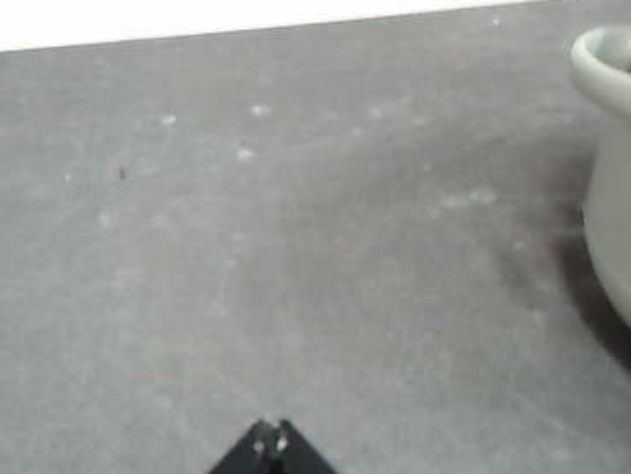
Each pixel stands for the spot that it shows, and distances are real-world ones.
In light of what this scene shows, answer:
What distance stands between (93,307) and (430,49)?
1.294ft

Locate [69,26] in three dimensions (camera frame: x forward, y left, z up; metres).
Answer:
(0.692, 0.216, 0.184)

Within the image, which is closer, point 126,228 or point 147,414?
point 147,414

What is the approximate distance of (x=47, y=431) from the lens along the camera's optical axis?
0.285 meters

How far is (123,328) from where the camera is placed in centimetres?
33.9

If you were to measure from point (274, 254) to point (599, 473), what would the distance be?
0.183 metres

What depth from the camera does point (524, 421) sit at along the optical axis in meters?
0.286

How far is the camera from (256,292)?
0.361 meters

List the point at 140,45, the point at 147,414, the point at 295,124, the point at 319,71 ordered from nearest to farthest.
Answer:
the point at 147,414, the point at 295,124, the point at 319,71, the point at 140,45

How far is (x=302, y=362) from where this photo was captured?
1.038ft

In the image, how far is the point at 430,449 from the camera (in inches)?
10.86

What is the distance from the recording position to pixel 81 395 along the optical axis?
30.2 centimetres

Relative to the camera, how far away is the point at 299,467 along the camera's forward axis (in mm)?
110

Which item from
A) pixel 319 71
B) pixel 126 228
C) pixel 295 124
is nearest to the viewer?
pixel 126 228

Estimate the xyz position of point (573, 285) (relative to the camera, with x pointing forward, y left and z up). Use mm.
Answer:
(359, -116, -22)

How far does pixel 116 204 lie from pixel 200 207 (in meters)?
0.049

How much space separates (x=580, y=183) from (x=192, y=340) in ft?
0.780

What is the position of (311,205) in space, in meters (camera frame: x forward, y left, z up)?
(0.430, 0.002, 0.017)

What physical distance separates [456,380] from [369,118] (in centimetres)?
26.4

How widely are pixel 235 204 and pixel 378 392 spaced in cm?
16.9

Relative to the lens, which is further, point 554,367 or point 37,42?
point 37,42

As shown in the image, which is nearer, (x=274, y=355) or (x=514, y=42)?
(x=274, y=355)

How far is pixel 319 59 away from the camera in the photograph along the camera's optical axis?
0.636m
